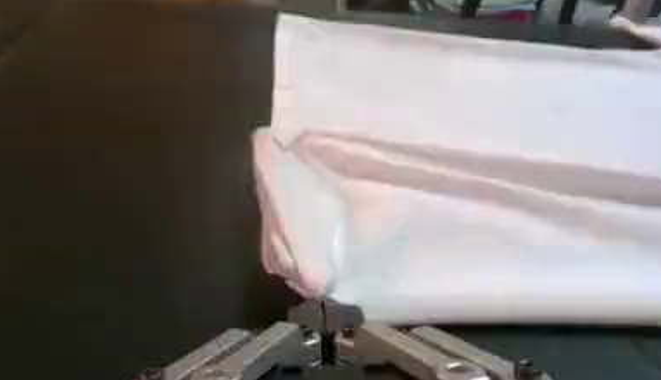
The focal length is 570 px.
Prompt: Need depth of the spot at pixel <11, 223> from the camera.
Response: Its depth is about 263 mm.

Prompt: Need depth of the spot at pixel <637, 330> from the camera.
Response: Its depth is about 253 mm.

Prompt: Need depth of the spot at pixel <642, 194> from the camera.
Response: Its depth is about 336 mm.

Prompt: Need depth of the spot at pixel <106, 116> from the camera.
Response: Its depth is about 356 mm.

